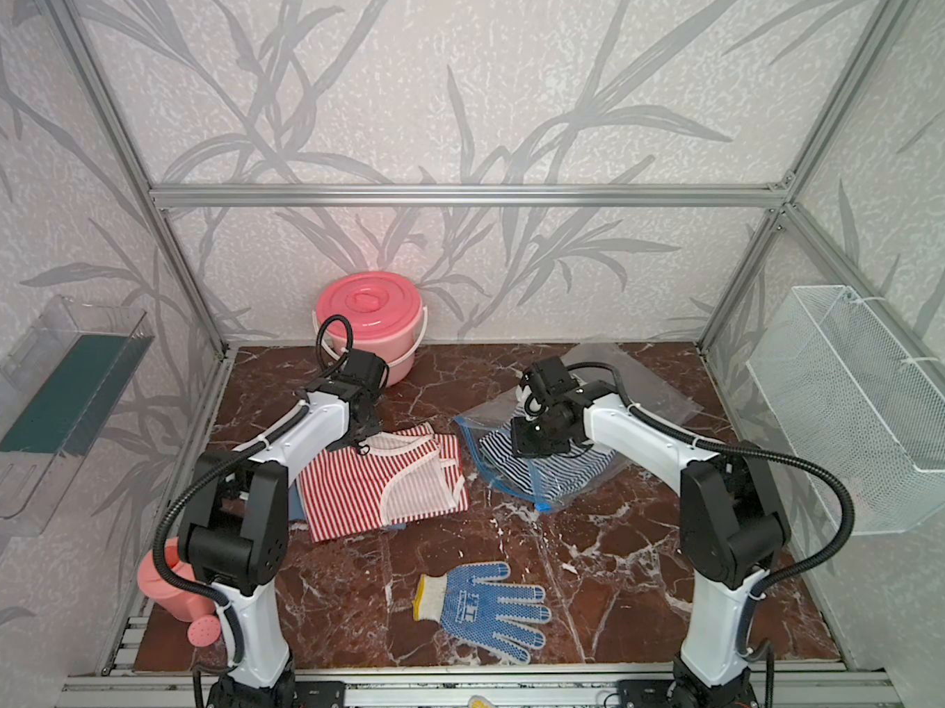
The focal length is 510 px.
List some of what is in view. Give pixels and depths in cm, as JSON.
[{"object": "white wire mesh basket", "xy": [901, 454], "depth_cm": 61.5}, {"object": "blue dotted work glove", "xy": [471, 603], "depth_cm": 84.6}]
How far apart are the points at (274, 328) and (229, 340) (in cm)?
11.7
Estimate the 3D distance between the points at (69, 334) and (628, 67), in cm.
97.4
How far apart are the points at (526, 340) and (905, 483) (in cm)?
76.9
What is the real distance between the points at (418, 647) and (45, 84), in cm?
100.5
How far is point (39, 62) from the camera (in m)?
0.723
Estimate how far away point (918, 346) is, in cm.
71.9
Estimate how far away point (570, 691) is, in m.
0.778
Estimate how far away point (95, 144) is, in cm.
84.4
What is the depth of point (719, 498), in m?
0.512
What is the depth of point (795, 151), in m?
0.916
